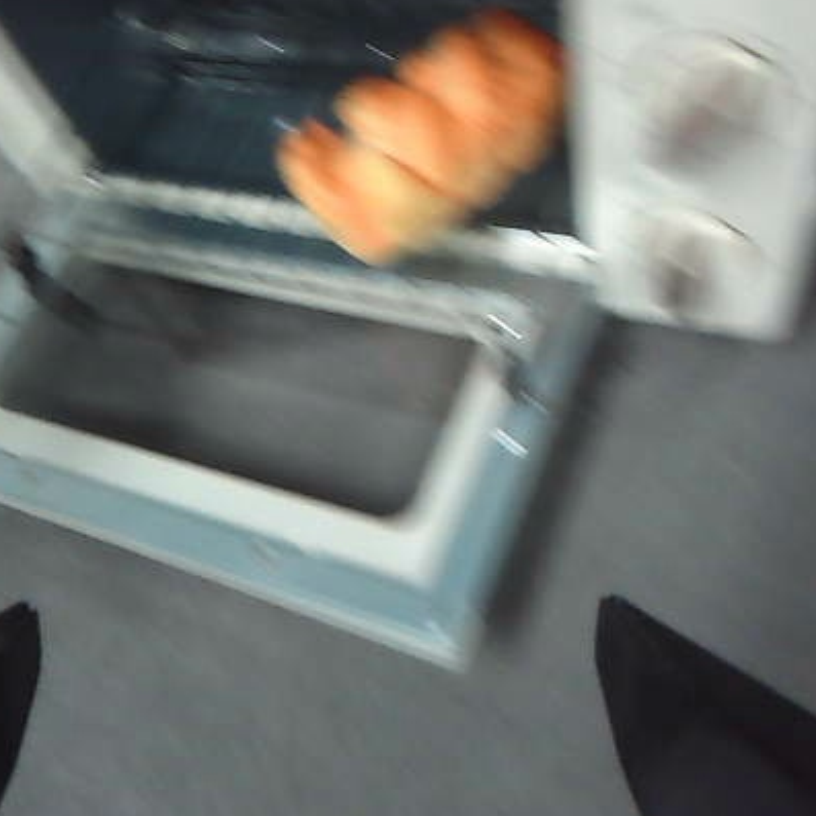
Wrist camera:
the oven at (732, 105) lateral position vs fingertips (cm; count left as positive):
-11.6
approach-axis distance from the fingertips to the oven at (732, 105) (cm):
16.9
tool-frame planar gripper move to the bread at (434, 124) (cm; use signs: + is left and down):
(-4.0, -4.8)
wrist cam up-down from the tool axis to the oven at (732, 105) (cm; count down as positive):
-5.7
